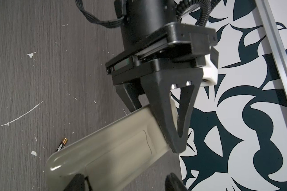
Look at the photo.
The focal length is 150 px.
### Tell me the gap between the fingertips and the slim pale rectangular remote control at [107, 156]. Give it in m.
0.021

